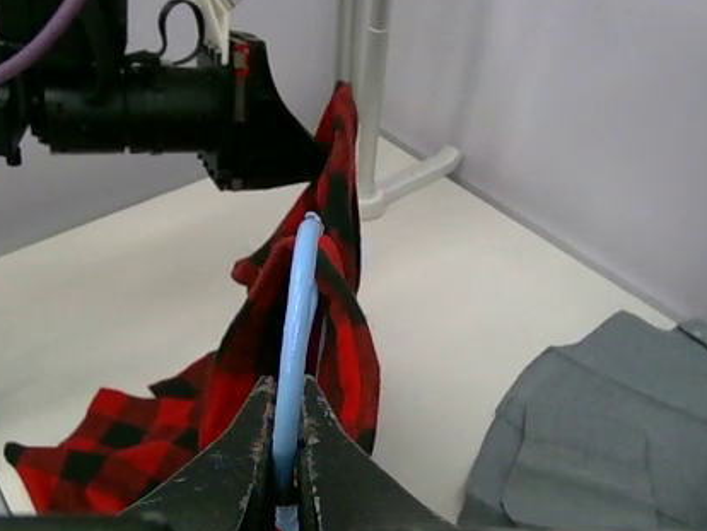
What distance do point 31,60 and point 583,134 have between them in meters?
0.669

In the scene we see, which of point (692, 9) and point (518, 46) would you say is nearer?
point (692, 9)

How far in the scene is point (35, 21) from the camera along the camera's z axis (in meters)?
0.359

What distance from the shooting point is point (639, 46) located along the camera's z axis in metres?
0.749

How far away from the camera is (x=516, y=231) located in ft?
3.022

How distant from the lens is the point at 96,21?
1.187ft

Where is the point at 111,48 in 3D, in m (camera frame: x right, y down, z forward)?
(-0.139, -0.125, 0.380)

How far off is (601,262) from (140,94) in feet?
2.188

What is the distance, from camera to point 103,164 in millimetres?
939

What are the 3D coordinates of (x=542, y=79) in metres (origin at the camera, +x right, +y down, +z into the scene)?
(0.233, -0.230, 0.859)

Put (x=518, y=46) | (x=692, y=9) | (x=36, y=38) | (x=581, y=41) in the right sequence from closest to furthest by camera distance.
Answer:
(x=36, y=38) < (x=692, y=9) < (x=581, y=41) < (x=518, y=46)

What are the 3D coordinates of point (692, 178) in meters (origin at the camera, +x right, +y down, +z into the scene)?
(0.369, -0.094, 0.761)

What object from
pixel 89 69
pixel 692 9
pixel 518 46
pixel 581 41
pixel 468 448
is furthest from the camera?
pixel 518 46

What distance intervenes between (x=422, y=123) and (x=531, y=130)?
206mm

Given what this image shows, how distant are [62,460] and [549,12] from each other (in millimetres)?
718

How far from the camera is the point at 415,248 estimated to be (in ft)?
2.887

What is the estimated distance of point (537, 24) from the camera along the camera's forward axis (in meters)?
0.833

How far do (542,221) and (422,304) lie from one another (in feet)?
0.822

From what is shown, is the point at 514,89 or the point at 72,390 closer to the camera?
the point at 72,390

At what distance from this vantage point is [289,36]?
1032 millimetres

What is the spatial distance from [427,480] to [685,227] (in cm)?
42.7

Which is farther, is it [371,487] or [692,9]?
[692,9]

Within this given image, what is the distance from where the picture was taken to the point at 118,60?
1.279 feet
